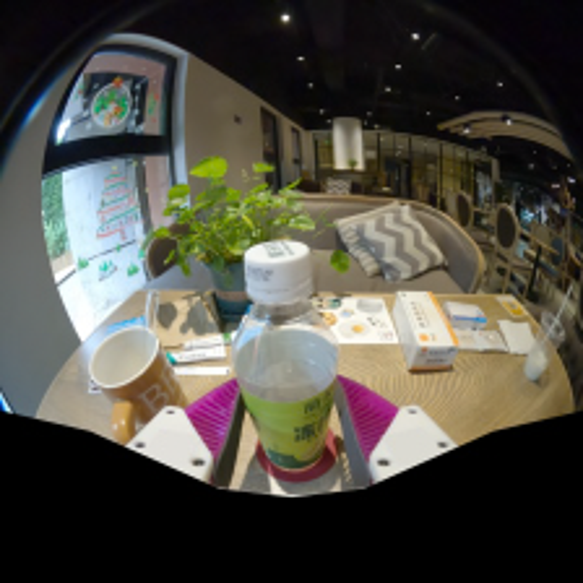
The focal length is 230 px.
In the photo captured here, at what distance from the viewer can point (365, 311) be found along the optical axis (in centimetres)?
43.9

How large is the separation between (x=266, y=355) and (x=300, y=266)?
41 millimetres

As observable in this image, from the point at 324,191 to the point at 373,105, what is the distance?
93.05 inches

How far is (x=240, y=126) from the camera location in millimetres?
2209

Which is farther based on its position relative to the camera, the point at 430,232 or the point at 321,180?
the point at 321,180

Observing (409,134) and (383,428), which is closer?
(383,428)

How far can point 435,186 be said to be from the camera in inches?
187.31

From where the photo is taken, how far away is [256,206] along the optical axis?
345mm

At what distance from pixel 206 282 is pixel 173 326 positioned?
0.677m

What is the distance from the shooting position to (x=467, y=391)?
23.1 centimetres

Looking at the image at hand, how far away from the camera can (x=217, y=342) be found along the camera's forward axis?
14.40 inches

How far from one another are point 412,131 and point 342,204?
514.1 centimetres

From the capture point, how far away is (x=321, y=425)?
0.134m

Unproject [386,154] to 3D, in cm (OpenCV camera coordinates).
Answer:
(244.8, -354.2, 479.8)

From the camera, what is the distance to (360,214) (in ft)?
4.139

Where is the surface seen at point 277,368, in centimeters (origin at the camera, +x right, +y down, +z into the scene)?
(-0.7, 3.5, 9.7)

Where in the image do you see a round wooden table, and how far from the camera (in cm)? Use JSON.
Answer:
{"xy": [443, 391], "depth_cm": 24.5}
